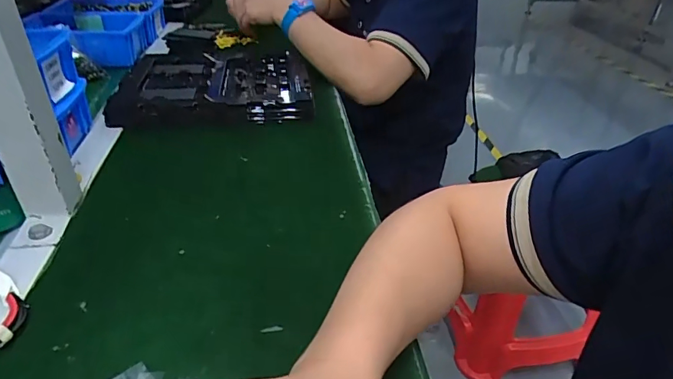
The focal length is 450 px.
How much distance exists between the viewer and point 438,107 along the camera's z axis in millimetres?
844

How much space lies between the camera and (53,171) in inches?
15.87

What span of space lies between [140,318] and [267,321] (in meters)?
0.097

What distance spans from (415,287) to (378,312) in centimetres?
4.7

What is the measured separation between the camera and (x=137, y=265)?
15.27 inches

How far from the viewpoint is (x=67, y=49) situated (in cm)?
51.5

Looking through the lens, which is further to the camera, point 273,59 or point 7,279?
point 273,59

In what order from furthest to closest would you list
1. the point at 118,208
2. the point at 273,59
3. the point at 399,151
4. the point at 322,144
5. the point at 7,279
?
the point at 399,151 > the point at 273,59 > the point at 322,144 > the point at 118,208 > the point at 7,279

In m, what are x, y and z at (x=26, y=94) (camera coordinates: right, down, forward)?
(-0.251, -0.077, 0.364)

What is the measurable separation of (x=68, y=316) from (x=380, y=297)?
241 mm

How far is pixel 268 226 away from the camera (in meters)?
0.429

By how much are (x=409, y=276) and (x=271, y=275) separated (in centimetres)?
13.1

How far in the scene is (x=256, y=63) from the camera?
0.726m

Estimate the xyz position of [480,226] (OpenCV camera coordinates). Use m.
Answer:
(0.109, 0.028, 0.341)

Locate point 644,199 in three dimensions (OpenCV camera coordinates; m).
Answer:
(0.155, 0.005, 0.226)

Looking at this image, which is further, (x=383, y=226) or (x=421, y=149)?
(x=421, y=149)

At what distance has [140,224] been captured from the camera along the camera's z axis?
0.428 m

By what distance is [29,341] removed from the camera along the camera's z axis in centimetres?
32.1

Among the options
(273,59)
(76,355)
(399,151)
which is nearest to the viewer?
(76,355)

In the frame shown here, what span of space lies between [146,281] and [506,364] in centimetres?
93.8

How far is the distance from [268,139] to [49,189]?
26.7 cm

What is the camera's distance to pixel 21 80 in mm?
358

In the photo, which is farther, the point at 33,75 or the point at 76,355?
the point at 33,75
